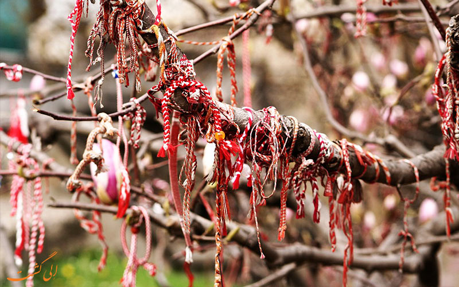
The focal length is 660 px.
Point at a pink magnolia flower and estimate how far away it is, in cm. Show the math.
Position in the image: (109, 176)
Endpoints: (107, 139), (108, 204)
Span in pixels = sqrt((108 - 107)^2 + (204 - 139)^2) = 65 px
Real span ≈ 9.1 cm
Depth = focal length * real span / span in pixels = 660 * 9.1 / 65 = 92.4 cm
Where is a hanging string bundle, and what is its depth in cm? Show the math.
Position in the image: (405, 215)
Endpoints: (400, 271), (412, 162)
Span in pixels = sqrt((412 - 400)^2 + (271 - 162)^2) = 110 px
Real span ≈ 16.1 cm
Depth = focal length * real span / span in pixels = 660 * 16.1 / 110 = 96.6 cm
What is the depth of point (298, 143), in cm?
77.8
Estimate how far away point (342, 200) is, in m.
0.849
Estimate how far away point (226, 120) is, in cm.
72.3
